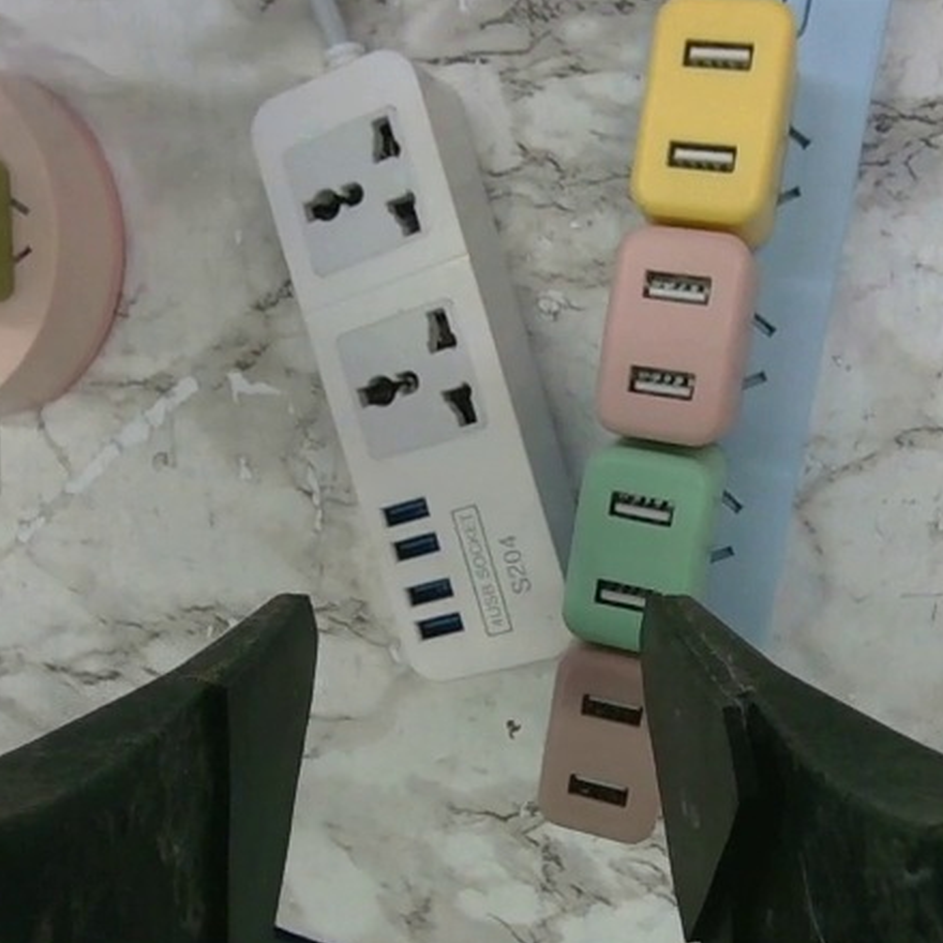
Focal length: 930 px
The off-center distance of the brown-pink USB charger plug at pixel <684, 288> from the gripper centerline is 38 mm right.
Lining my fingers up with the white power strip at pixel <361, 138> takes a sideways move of 32 mm left.
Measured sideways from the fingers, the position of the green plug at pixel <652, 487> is 32 mm right.
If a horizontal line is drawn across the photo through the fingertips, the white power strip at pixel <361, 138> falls above it.
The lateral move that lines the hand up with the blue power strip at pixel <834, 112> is 77 mm right.
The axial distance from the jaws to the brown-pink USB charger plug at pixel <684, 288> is 60 mm.
